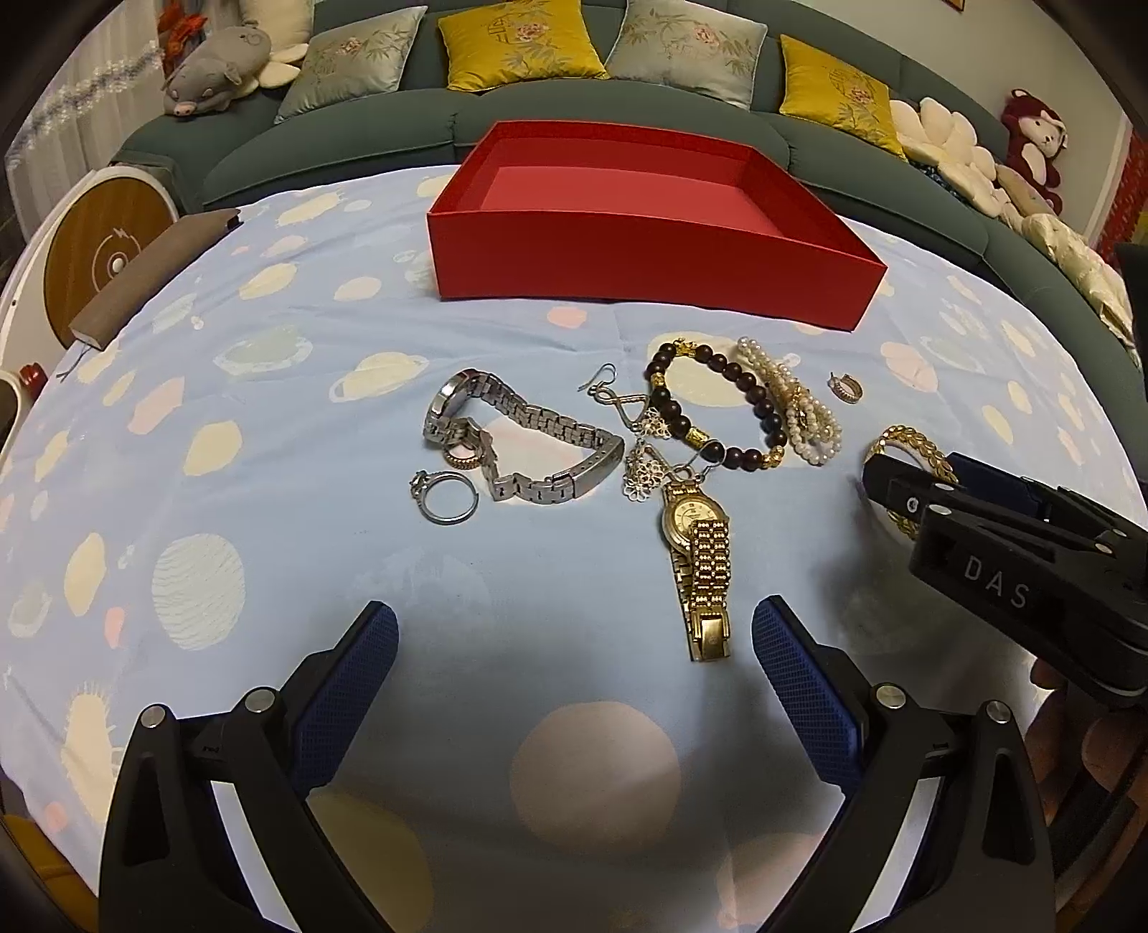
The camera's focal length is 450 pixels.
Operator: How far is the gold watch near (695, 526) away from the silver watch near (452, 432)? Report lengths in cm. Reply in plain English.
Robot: About 8.9 centimeters.
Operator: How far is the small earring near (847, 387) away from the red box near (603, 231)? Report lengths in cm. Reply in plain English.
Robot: About 14.2 centimeters.
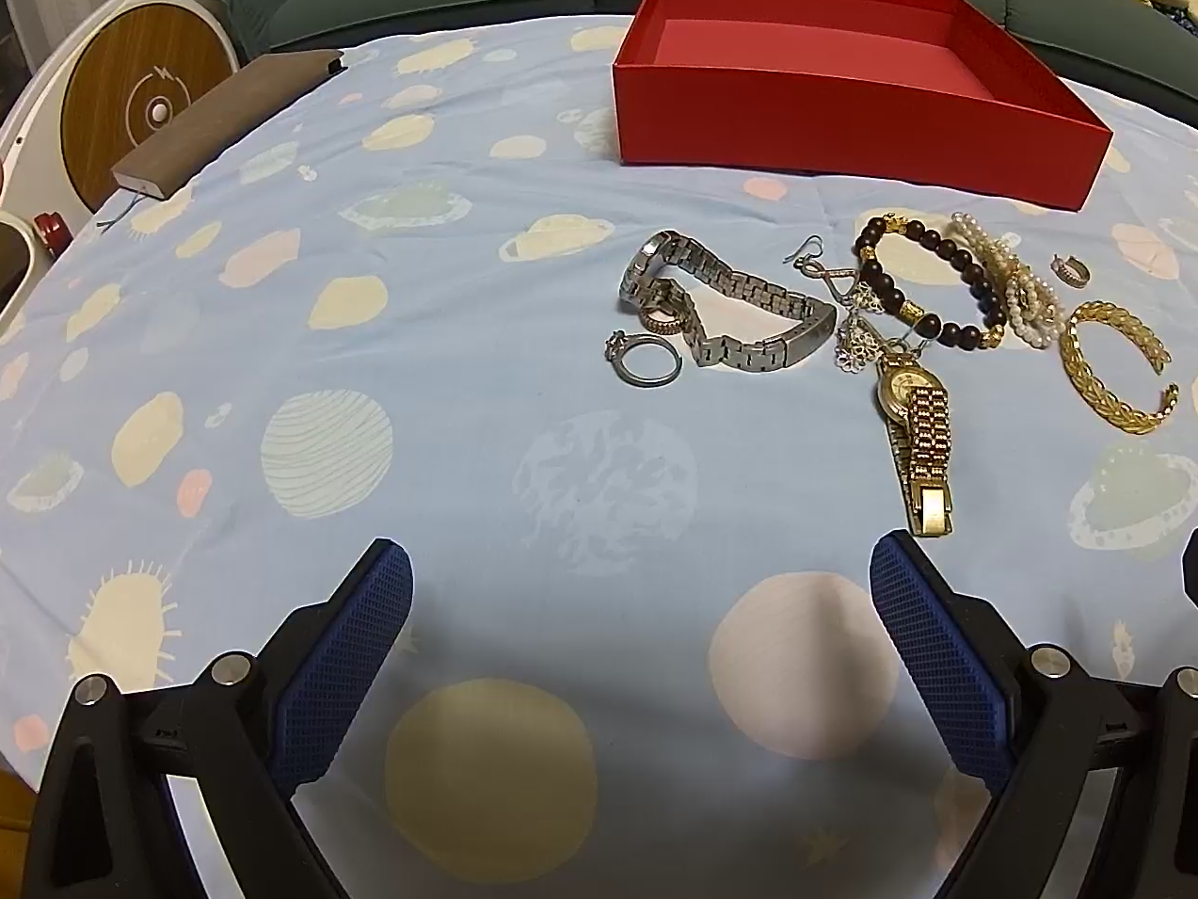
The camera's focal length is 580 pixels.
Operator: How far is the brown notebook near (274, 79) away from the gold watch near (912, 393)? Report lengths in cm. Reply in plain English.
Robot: About 53.4 centimeters.
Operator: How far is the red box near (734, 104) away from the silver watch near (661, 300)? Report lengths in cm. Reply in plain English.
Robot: About 10.0 centimeters.
